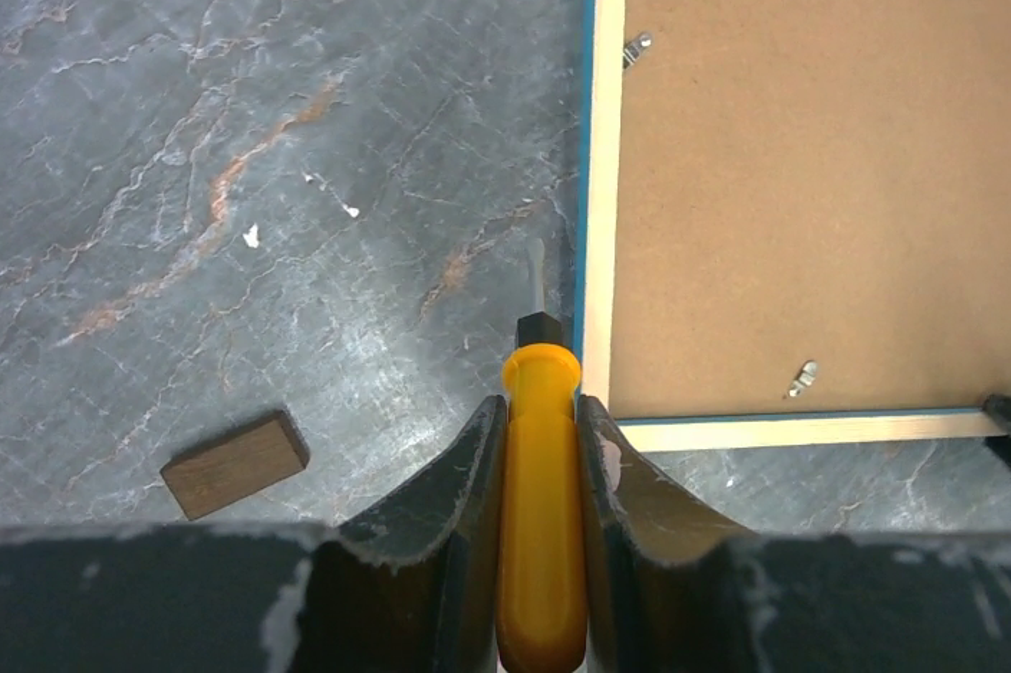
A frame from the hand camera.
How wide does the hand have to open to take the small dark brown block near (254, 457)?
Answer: 1.2 inches
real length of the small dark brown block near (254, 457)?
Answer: 2.5 inches
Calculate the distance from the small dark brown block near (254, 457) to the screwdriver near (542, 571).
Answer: 9.5 inches
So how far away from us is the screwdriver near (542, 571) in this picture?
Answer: 4.0 inches
